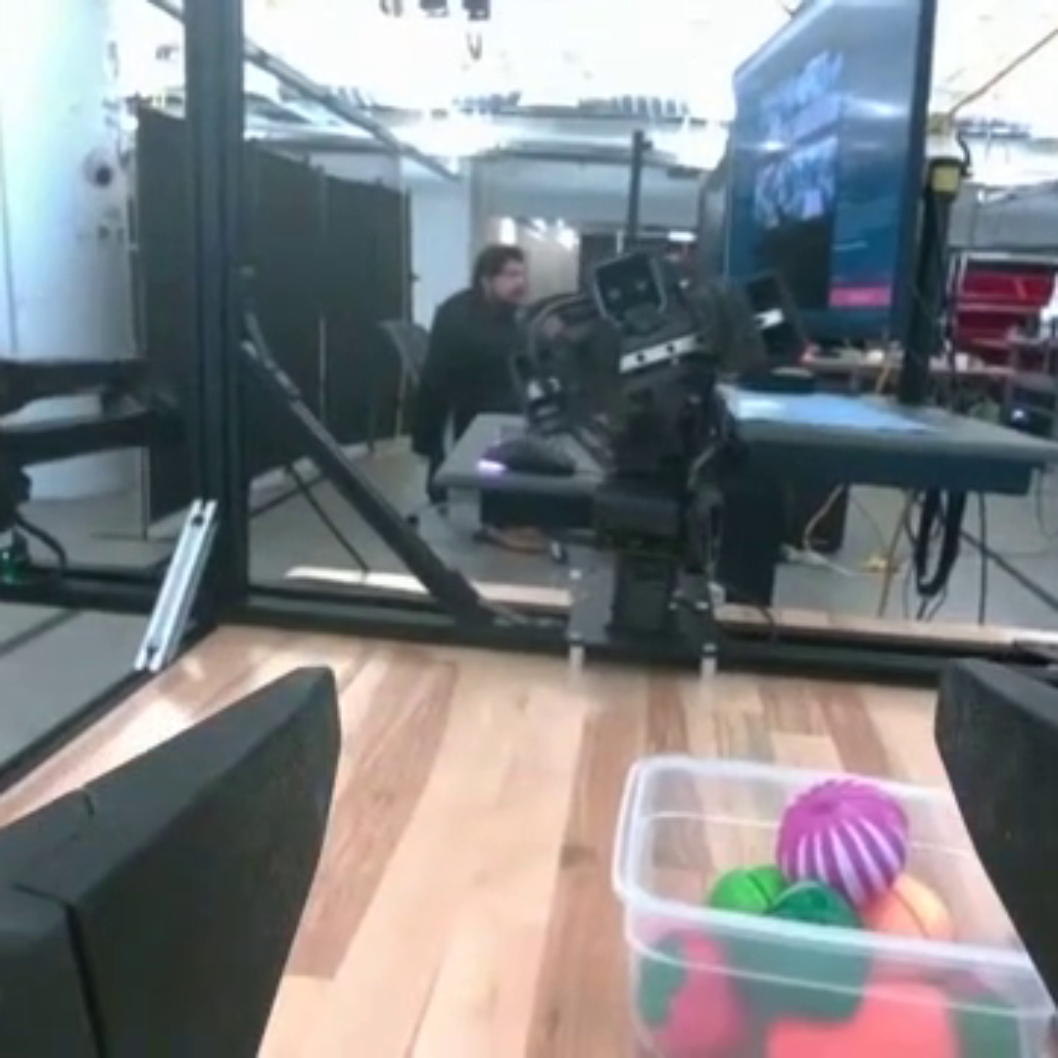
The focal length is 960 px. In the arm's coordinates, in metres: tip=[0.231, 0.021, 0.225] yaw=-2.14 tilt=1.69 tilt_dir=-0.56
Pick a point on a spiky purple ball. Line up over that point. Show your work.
Spiky purple ball: pixel (841, 839)
Going straight down, the gripper lands: below the picture
Gap right in the picture ≈ 0.127 m
Gap up in the picture ≈ 0.247 m
Picture right, in the arm's axes = (cos(yaw), sin(yaw)) = (cos(-2.14), sin(-2.14)) = (-0.539, -0.842)
Picture up, in the arm's axes = (-sin(yaw), cos(yaw)) = (0.842, -0.539)
Move = gap right · picture right + gap up · picture up = 0.127 · (-0.539, -0.842) + 0.247 · (0.842, -0.539) = (0.140, -0.240) m
Target = tip + move = (0.231, 0.021) + (0.140, -0.240) = (0.371, -0.219) m
Distance to move = √(0.140² + (-0.240)²) = 0.278 m
Lined up before moving (within 0.02 m)? 0.278 ≥ 0.02, so no
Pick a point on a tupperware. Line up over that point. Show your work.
Tupperware: pixel (827, 918)
Going straight down, the gripper lands: below the picture
Gap right in the picture ≈ 0.113 m
Gap up in the picture ≈ 0.211 m
Picture right, in the arm's axes = (cos(yaw), sin(yaw)) = (cos(-2.14), sin(-2.14)) = (-0.539, -0.842)
Picture up, in the arm's axes = (-sin(yaw), cos(yaw)) = (0.842, -0.539)
Move = gap right · picture right + gap up · picture up = 0.113 · (-0.539, -0.842) + 0.211 · (0.842, -0.539) = (0.117, -0.209) m
Target = tip + move = (0.231, 0.021) + (0.117, -0.209) = (0.348, -0.188) m
Distance to move = √(0.117² + (-0.209)²) = 0.240 m
Lined up before moving (within 0.02 m)? 0.240 ≥ 0.02, so no
